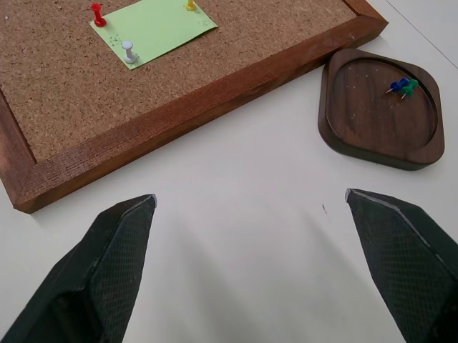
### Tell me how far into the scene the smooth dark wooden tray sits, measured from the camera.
20.1 centimetres

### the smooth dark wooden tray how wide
9.1 centimetres

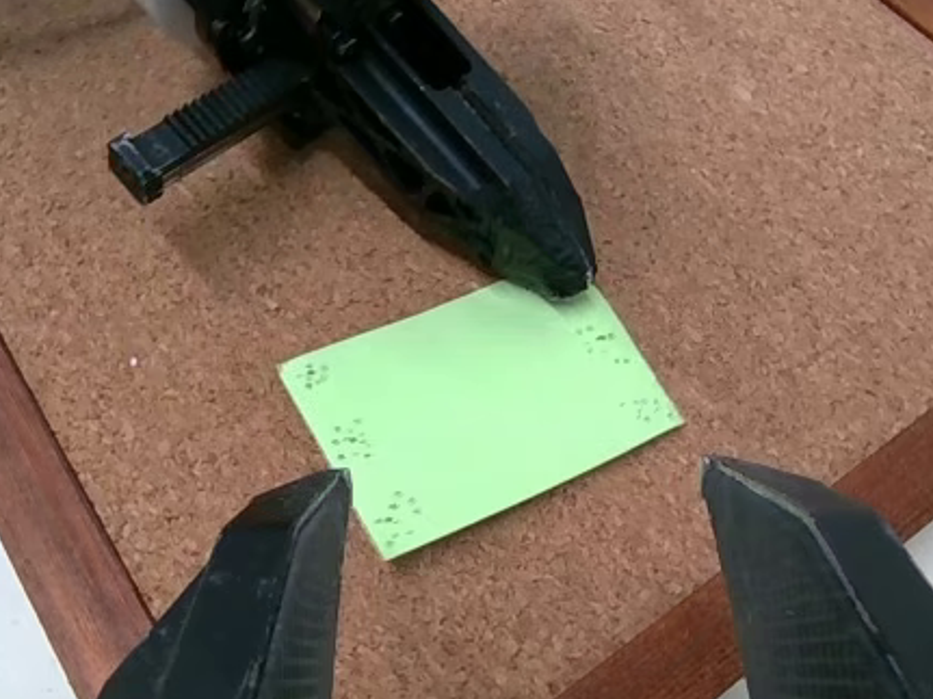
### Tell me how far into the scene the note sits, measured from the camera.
18.7 centimetres

